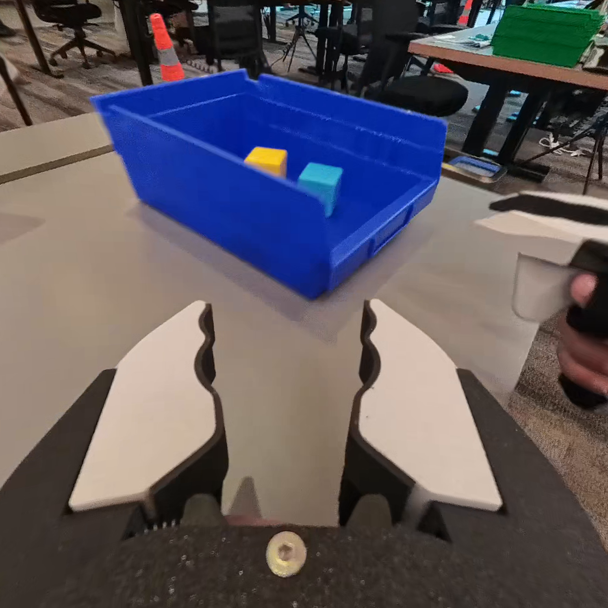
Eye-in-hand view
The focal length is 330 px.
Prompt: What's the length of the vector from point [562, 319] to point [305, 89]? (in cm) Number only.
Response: 35.9

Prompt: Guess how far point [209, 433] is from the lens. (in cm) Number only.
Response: 6.9

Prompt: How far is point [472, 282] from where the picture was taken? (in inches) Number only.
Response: 12.9

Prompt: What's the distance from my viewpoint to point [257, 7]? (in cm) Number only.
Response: 262.5

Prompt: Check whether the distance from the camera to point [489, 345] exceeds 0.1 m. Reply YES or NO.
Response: YES.

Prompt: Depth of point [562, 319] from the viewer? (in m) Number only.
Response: 0.226

